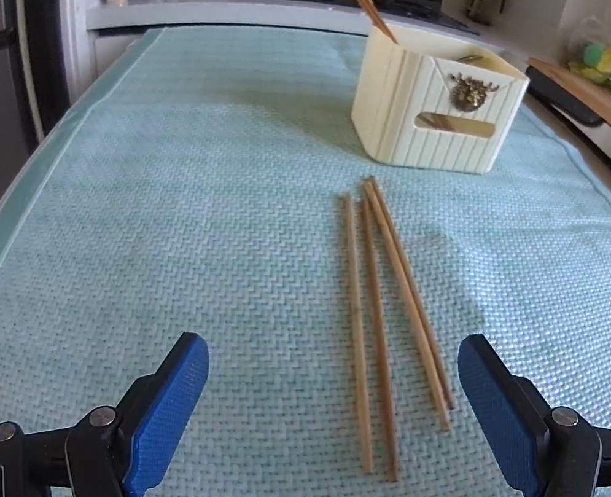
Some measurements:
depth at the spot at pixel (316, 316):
243 mm.
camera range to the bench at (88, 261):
247 mm.
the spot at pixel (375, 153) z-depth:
377 mm.
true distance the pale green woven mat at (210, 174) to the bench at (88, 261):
139 mm.
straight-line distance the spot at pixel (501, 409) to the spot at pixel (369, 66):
378 mm.
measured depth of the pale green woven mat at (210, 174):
337 mm.
